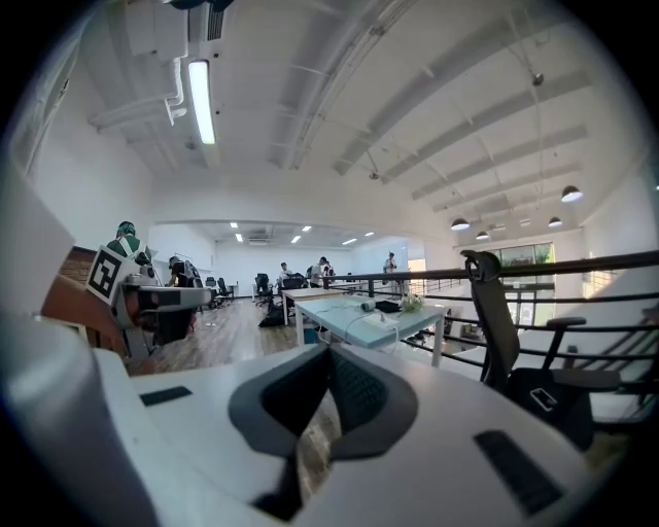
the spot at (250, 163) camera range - 107 in
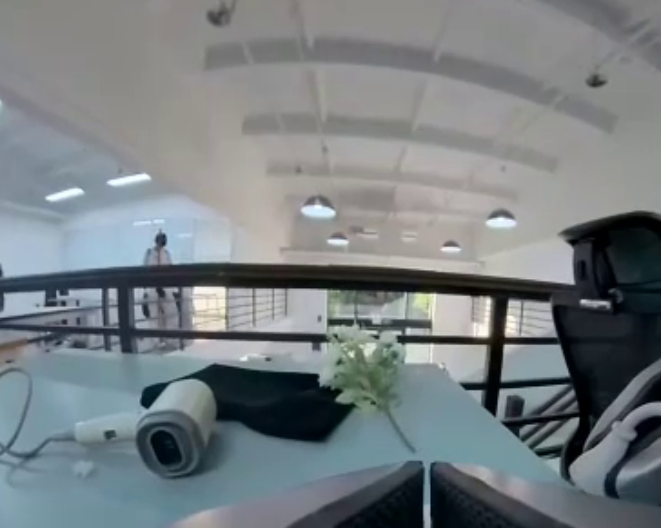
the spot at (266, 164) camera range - 219 in
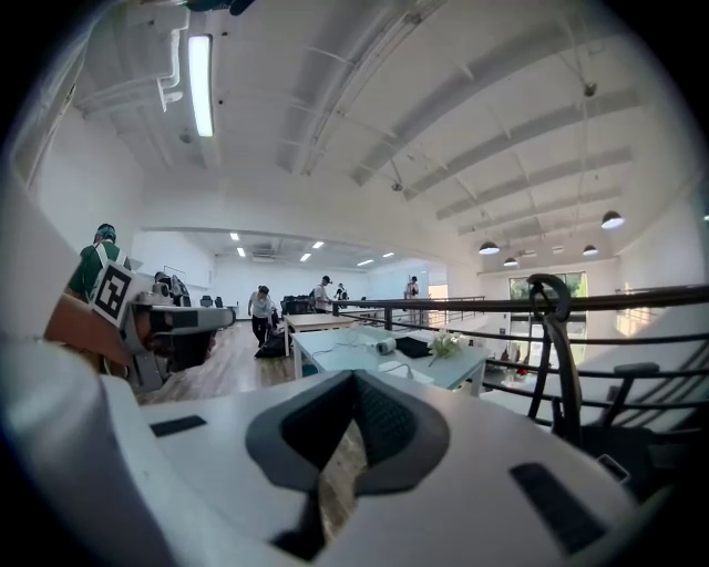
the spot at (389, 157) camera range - 97 in
